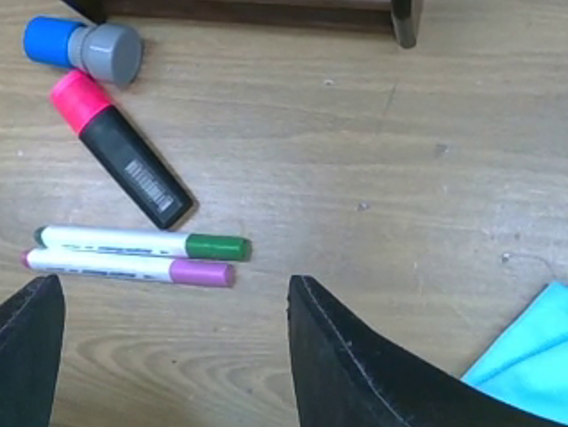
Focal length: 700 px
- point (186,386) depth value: 15 inches
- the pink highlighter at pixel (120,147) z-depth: 15 inches
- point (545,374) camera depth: 12 inches
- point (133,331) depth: 15 inches
